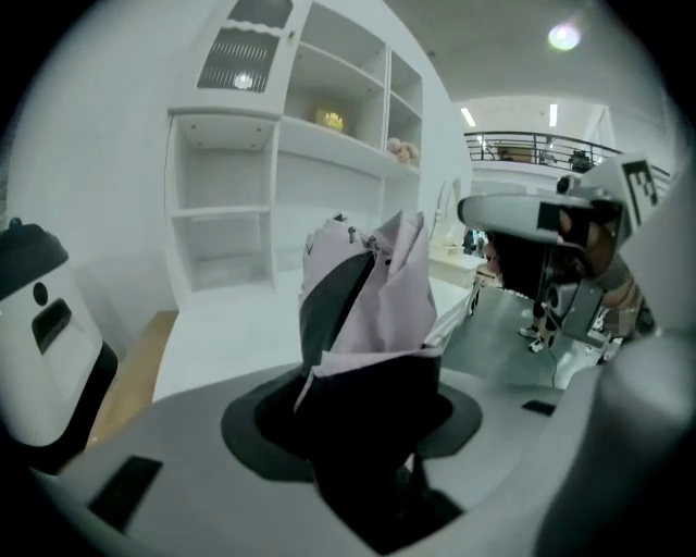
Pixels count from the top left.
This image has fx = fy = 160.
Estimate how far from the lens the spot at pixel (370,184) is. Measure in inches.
33.0
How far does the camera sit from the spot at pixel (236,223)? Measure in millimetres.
533
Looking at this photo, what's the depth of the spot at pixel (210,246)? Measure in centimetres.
49.8
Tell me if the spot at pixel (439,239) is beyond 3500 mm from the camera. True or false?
False.
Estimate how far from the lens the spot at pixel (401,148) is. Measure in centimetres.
57.1
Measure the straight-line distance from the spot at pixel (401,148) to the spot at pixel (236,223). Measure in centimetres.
73.6
